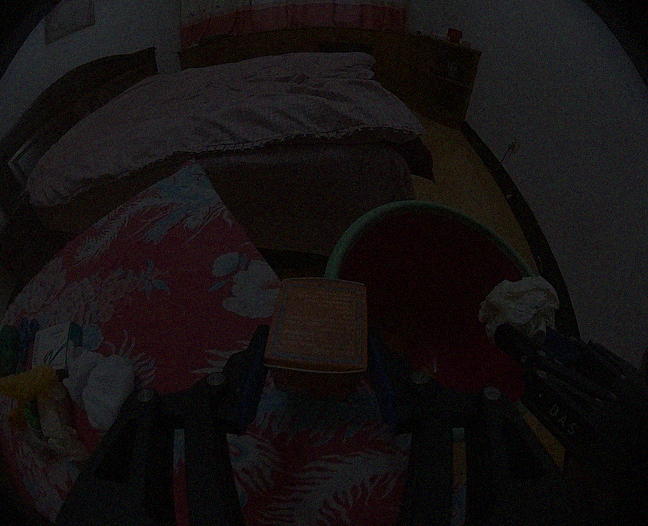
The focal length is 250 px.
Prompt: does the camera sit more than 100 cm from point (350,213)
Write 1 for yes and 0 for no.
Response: 0

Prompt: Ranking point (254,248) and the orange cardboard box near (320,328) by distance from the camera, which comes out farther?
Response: Point (254,248)

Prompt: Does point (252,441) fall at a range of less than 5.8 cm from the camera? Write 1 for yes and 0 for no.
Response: 0

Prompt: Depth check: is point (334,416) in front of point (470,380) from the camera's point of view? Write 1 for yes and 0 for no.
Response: 1

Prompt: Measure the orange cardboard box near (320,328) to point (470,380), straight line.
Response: 30.9 cm

